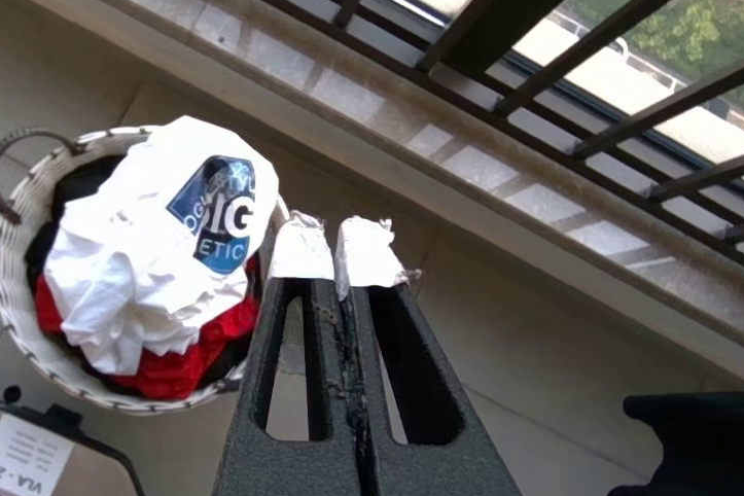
### The length of the white garment at (x=160, y=238) is what? Tell me briefly.
The longest measurement of the white garment at (x=160, y=238) is around 0.309 m.

### Can the hand, opened 0.1 m, get around the white garment at (x=160, y=238)? Return a boolean.
false

### How far are the white garment at (x=160, y=238) and the round woven laundry basket at (x=27, y=210) from each other? Tell me briefly.
Straight-line distance, the white garment at (x=160, y=238) to the round woven laundry basket at (x=27, y=210): 0.249 m.

